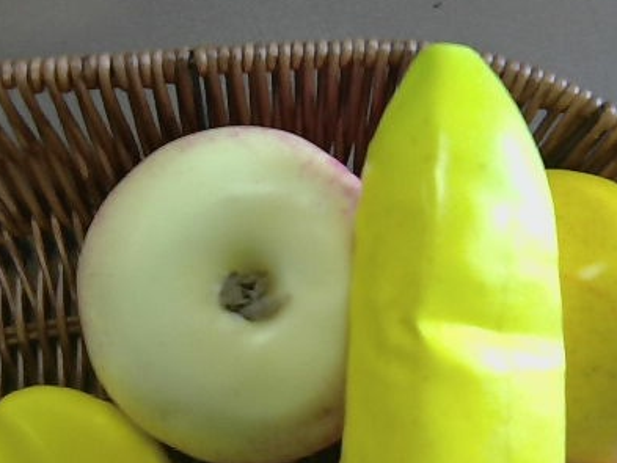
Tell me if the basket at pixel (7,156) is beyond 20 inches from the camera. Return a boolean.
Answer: false
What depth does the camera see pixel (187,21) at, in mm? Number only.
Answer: 235
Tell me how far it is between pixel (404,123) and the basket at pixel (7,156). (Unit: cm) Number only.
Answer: 13
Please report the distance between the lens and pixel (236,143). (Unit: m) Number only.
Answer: 0.16
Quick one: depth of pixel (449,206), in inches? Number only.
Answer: 5
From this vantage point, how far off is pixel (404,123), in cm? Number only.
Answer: 13
